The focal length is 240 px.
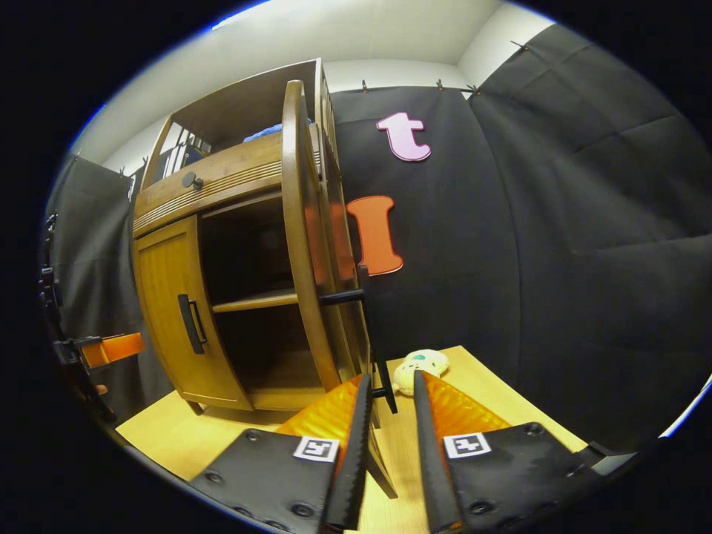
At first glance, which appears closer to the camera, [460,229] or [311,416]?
[311,416]

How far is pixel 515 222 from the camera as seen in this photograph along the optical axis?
80.8 cm

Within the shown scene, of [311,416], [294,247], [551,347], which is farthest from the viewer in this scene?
[551,347]

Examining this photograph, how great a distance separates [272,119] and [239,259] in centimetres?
68.5

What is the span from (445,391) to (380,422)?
51.3 cm

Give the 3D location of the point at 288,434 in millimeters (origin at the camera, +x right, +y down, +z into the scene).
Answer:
(-30, 74, 69)

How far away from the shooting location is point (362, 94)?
938 mm

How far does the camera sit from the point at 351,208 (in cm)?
90.8

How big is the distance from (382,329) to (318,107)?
89.7 centimetres

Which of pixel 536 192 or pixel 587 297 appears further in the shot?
pixel 536 192

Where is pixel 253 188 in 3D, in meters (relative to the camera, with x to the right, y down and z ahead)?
(-0.210, -0.176, 0.424)

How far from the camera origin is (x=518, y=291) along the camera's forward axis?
0.82 m

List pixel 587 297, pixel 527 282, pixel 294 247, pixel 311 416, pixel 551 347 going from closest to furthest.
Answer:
pixel 311 416 < pixel 294 247 < pixel 587 297 < pixel 551 347 < pixel 527 282

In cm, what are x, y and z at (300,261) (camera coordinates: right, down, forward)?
(-3.3, -0.4, 13.7)

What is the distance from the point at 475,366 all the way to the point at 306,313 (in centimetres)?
73.1

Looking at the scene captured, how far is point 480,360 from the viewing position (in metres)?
0.86

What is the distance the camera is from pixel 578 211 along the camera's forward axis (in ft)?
1.64

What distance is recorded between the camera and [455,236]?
0.88m

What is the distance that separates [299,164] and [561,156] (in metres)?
0.91

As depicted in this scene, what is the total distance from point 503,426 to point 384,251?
0.87 m

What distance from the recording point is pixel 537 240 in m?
0.71

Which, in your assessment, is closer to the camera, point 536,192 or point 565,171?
point 565,171

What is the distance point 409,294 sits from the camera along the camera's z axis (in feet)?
2.99
